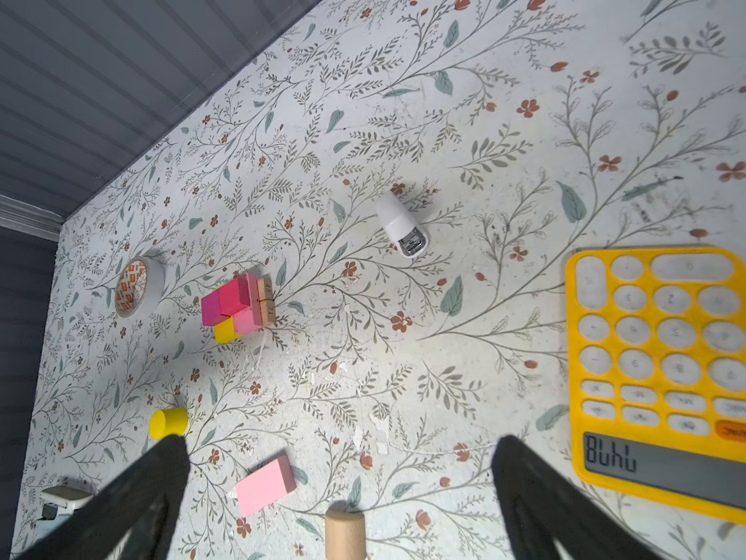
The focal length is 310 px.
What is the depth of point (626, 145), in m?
0.23
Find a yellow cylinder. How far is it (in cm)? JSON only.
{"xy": [169, 423], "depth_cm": 36.7}
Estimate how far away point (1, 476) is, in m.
0.58
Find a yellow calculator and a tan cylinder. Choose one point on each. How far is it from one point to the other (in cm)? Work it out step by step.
Yellow calculator: pixel (670, 378), depth: about 18.2 cm
Tan cylinder: pixel (344, 533), depth: about 25.1 cm
Difference across the image: about 23.4 cm
Depth difference = 25.1 - 18.2 = 6.9 cm
Straight-line distance = sqrt(difference across the image^2 + depth difference^2) = sqrt(23.4^2 + 6.9^2) = 24.4 cm
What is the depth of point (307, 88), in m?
0.43
